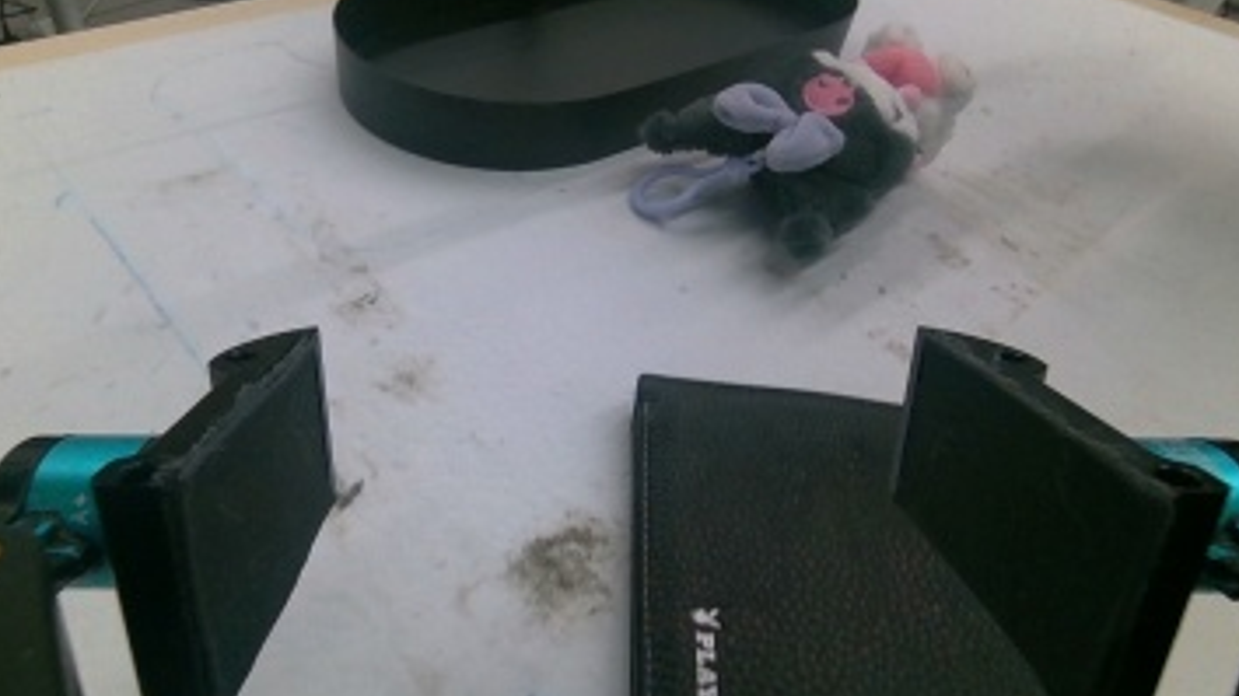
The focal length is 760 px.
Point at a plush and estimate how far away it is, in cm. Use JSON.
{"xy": [820, 134], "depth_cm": 26.4}
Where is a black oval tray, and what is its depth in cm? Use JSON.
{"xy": [516, 50], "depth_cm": 38.7}
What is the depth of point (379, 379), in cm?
22.3
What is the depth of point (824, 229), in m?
0.257
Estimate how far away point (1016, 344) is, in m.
0.261
